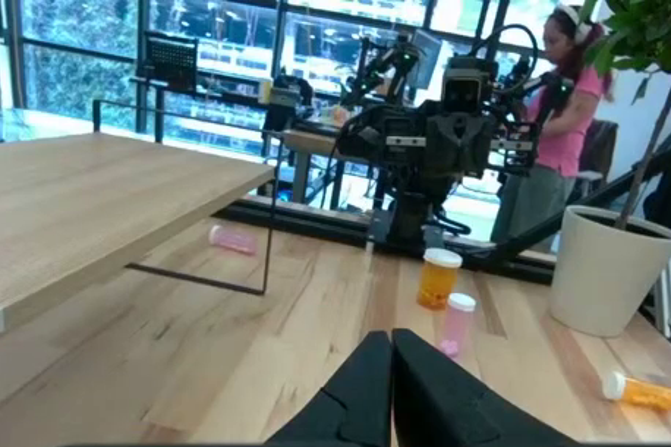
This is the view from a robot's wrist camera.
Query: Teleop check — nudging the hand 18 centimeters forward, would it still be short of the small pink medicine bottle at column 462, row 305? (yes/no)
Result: Yes.
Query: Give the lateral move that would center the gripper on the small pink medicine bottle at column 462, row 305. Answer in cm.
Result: right: 10.3
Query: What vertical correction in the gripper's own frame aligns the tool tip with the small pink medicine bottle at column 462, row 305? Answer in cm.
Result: down: 13.7
